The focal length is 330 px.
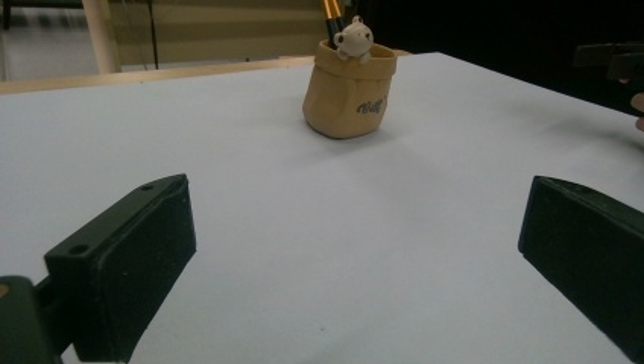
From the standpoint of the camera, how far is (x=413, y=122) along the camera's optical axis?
1.254 feet

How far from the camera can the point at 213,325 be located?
5.98 inches

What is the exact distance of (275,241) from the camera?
7.84 inches

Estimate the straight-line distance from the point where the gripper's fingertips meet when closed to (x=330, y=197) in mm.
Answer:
130

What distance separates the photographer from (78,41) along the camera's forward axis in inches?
102.53

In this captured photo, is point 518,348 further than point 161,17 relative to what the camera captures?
No

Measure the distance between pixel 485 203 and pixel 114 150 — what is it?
0.294 m

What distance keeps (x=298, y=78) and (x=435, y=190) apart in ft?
0.883

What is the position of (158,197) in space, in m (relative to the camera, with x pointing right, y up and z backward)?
(-0.038, -0.004, -0.077)

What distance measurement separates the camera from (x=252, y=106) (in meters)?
0.355

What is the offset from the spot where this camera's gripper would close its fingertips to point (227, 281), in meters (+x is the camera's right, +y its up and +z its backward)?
(-0.059, -0.050, -0.060)

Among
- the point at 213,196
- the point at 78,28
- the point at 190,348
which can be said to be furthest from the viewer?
the point at 78,28

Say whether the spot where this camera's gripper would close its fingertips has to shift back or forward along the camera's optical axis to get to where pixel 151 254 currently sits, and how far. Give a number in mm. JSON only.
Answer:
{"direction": "back", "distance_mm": 41}

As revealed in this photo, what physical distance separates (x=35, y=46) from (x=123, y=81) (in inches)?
111.90

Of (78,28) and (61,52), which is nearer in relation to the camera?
(61,52)

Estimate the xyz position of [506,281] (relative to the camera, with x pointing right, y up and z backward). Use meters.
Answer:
(0.112, -0.060, -0.197)

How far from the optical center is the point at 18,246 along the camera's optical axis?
0.171 metres

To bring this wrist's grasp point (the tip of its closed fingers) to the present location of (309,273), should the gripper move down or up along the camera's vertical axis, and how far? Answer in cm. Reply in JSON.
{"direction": "down", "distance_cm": 4.9}

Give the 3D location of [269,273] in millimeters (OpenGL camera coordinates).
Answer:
(-28, -50, -179)

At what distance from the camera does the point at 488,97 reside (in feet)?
1.615

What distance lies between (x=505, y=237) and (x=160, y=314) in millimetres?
219

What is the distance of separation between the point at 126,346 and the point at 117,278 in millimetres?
14

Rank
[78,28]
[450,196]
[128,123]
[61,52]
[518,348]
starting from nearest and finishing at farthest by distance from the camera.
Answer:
[518,348], [450,196], [128,123], [61,52], [78,28]

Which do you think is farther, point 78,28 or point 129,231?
point 78,28

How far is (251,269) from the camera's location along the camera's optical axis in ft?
0.591

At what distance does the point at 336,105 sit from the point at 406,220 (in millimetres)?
127

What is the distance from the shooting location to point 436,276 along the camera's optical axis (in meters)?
0.193
